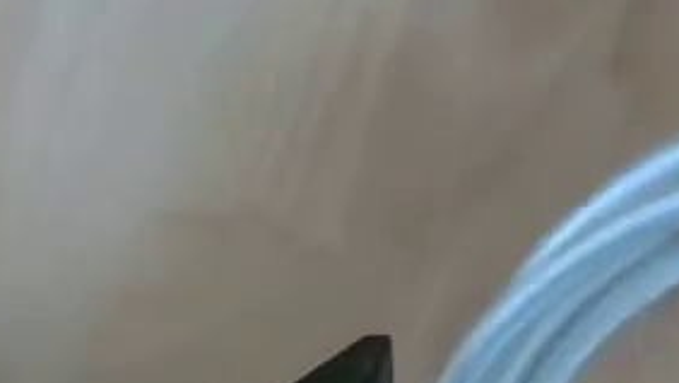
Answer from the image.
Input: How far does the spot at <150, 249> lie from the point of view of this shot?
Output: Roughly 15.2 centimeters.
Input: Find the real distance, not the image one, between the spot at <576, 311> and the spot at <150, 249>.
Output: Roughly 8.0 centimeters.
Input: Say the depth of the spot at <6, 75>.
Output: Roughly 14.6 centimeters.
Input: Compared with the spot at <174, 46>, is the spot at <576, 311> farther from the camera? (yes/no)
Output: No.
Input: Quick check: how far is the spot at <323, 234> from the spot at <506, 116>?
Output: Roughly 4.0 centimeters.
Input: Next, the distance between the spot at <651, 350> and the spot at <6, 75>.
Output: Roughly 12.4 centimeters.
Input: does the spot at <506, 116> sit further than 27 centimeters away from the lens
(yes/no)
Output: No.
